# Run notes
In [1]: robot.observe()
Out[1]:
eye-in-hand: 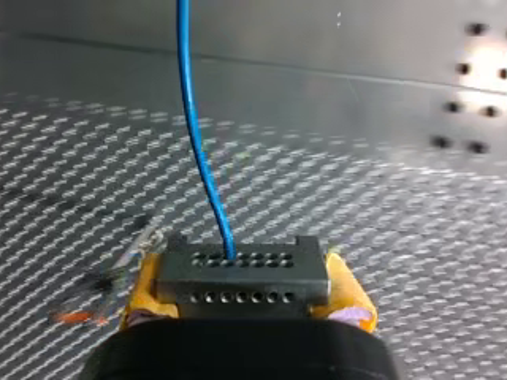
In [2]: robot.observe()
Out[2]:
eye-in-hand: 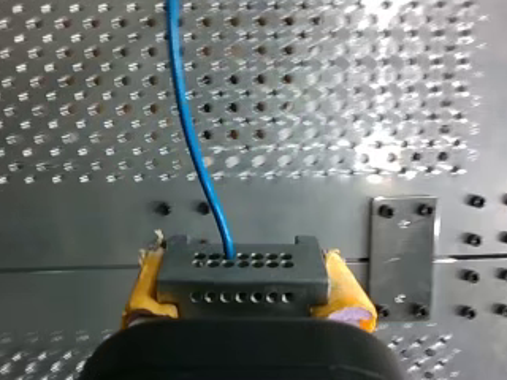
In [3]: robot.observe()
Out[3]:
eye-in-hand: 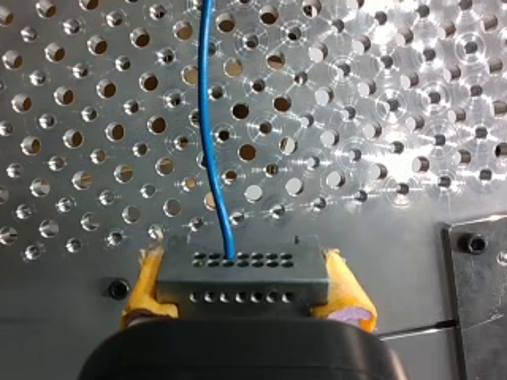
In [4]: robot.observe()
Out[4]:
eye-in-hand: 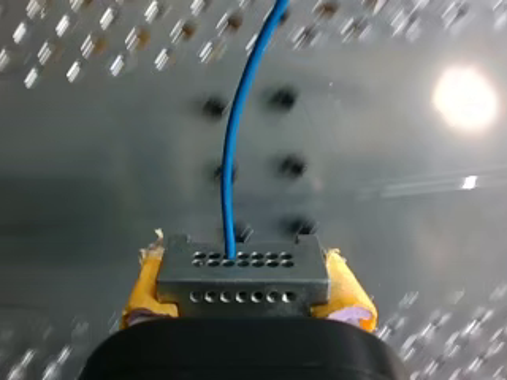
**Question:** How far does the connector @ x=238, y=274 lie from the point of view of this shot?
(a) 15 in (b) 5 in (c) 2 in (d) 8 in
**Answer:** (b) 5 in

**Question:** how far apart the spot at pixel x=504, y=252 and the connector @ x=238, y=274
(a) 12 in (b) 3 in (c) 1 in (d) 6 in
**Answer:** (d) 6 in

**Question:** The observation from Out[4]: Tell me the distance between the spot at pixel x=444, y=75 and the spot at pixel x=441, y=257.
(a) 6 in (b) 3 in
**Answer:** (b) 3 in

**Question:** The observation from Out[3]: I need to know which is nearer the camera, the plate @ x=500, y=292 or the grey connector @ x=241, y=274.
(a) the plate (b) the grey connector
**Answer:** (b) the grey connector

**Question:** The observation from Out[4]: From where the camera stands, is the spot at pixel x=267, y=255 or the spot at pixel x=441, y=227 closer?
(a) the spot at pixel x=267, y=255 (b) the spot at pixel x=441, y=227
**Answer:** (a) the spot at pixel x=267, y=255

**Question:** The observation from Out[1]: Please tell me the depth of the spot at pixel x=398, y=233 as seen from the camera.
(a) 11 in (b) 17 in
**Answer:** (b) 17 in

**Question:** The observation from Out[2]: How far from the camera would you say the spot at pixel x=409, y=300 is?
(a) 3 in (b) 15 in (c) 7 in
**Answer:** (b) 15 in

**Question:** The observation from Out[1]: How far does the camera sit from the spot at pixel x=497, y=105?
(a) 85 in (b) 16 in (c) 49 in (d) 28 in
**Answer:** (b) 16 in

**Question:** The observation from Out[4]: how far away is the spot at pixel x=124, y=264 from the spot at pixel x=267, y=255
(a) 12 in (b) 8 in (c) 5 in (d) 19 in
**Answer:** (c) 5 in

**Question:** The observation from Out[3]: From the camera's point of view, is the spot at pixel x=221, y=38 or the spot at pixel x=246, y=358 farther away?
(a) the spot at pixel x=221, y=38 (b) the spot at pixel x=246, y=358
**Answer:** (a) the spot at pixel x=221, y=38

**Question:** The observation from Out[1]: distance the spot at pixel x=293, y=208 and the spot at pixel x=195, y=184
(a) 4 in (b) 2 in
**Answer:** (a) 4 in

